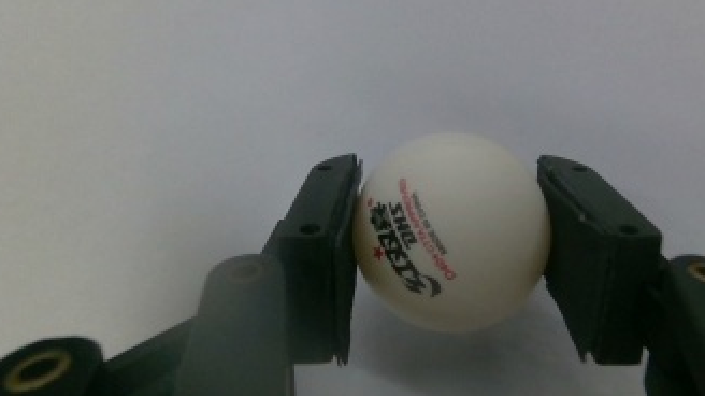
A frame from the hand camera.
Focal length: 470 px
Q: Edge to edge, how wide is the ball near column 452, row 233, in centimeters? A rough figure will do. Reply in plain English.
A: The ball near column 452, row 233 is approximately 3cm in width.
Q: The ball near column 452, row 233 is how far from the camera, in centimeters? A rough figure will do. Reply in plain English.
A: From the lens, the ball near column 452, row 233 is about 7cm away.
